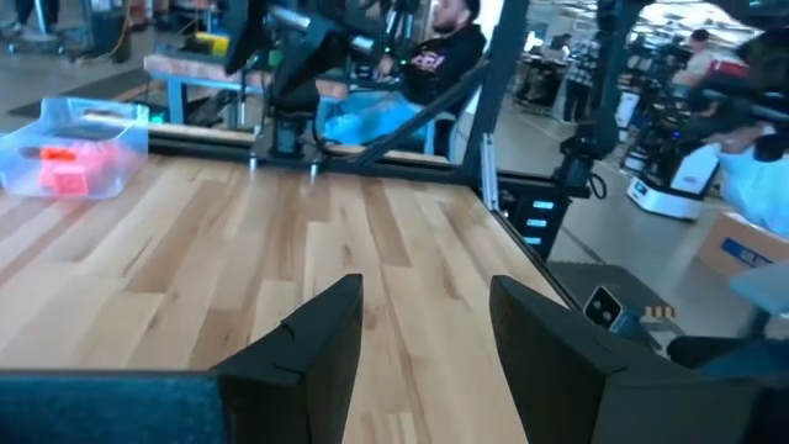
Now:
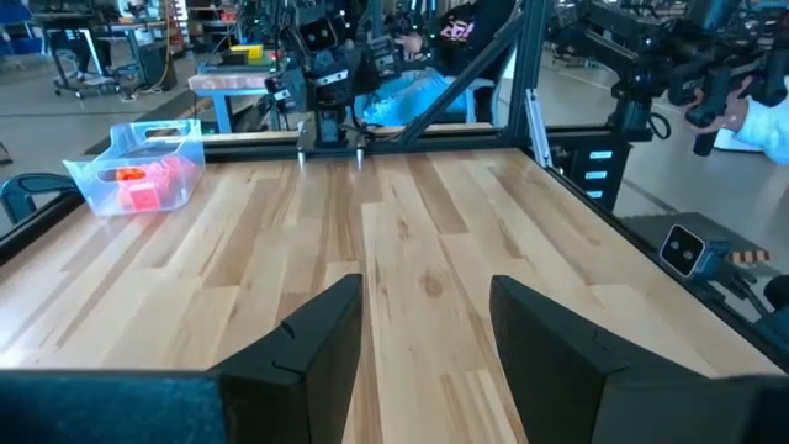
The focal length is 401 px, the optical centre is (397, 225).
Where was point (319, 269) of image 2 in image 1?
[254, 286]
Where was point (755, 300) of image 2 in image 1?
hidden
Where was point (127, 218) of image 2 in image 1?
[46, 202]
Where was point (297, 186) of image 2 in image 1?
[244, 194]
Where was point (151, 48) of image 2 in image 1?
[107, 16]
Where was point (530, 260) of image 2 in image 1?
[467, 303]
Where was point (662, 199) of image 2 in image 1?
[593, 250]
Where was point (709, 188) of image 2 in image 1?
[633, 244]
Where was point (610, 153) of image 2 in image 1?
[552, 205]
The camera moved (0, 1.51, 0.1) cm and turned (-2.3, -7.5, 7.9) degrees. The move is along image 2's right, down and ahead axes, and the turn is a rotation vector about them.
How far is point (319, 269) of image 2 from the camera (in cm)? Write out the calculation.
Same point in image 1: (254, 286)
Lens distortion: small
Corrected for the turn = (254, 286) rotated by (2.3, 7.5, -7.9) degrees = (319, 283)
Parallax in y = 283 - 269 = 14 px
Pixels from centre = 283 - 225 = 58 px
Depth = (focal length · move down - pixels from centre · move ahead) / parallax = (401 · 1.51 - 58 · 0.1) / 14 = (605.51 - 5.8) / 14 = 599.71 / 14 = 42.8 cm
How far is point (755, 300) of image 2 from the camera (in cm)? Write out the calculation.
Same point in image 1: hidden, so can't triangulate
Depth ≈ 36.6 cm
